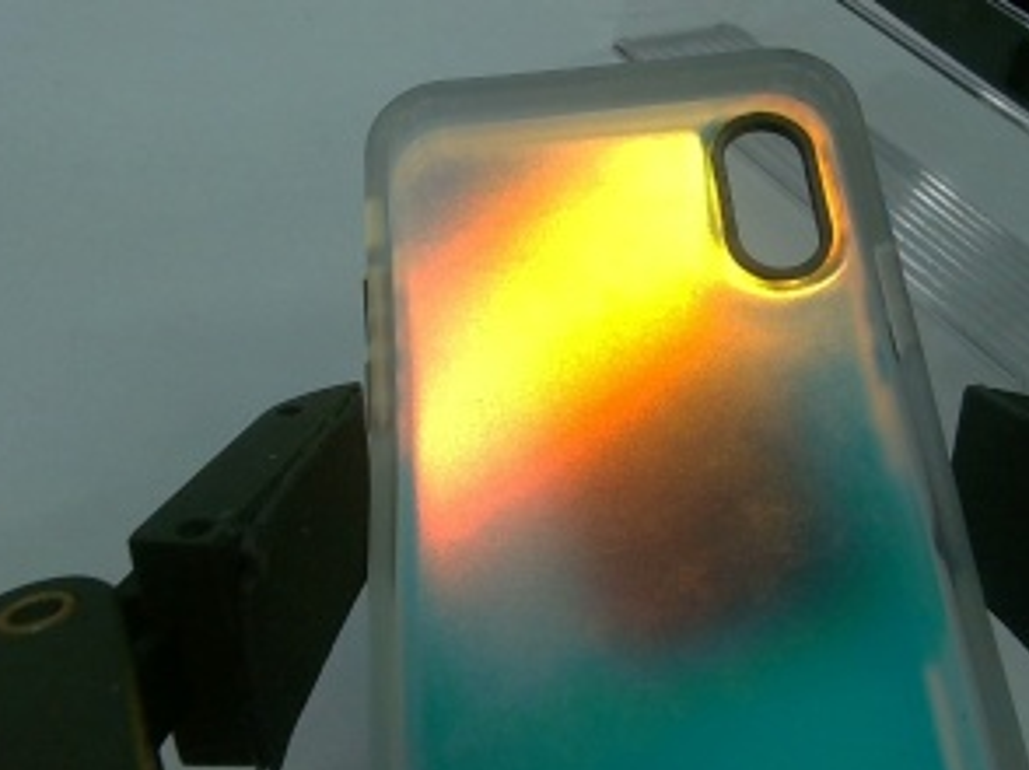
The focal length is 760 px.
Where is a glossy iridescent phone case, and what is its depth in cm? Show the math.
Position in the image: (680, 663)
Edge pixels: (373, 449), (940, 443)
Size in the image = √((940 - 373)² + (449 - 443)²) = 567 px
True size ≈ 6.5 cm
Distance = focal length × true size / size in the image = 760 × 6.5 / 567 = 8.7 cm
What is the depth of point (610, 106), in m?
0.099
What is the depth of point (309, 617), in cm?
7.8
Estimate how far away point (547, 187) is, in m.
0.097
